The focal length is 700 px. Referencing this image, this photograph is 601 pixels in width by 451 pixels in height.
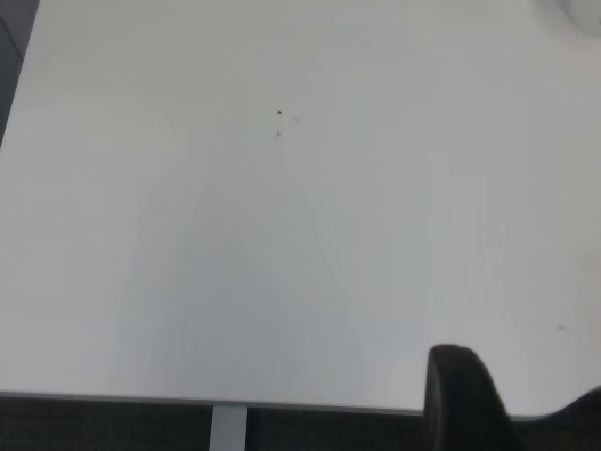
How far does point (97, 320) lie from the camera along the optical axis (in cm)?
48.7

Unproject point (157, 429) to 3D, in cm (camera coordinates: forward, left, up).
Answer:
(126.2, 25.8, -37.1)

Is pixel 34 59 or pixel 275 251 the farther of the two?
pixel 34 59

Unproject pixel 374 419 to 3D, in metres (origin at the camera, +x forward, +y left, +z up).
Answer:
(1.265, -0.134, -0.352)

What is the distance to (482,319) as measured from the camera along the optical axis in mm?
489

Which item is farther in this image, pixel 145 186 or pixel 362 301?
pixel 145 186

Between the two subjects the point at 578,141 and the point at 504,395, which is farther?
the point at 578,141

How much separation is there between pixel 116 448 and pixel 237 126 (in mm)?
883

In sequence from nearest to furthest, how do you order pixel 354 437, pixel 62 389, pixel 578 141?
pixel 62 389, pixel 578 141, pixel 354 437

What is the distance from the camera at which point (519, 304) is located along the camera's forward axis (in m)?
0.49

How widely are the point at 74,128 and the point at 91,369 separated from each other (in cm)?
20.2

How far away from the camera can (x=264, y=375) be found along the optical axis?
0.47 m

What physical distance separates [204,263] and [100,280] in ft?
0.24

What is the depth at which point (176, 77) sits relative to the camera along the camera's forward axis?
23.07 inches

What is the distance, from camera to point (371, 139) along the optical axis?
55.7cm

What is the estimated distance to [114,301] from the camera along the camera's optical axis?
49.3 centimetres

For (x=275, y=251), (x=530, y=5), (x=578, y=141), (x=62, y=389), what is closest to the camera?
(x=62, y=389)

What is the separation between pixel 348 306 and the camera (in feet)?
1.61

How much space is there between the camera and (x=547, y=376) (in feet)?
1.55

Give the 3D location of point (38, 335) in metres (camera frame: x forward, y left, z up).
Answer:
(0.482, 0.181, -0.076)

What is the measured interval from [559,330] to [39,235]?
37.8 cm

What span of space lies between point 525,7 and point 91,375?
1.539 feet

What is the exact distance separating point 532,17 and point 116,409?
1.00 metres
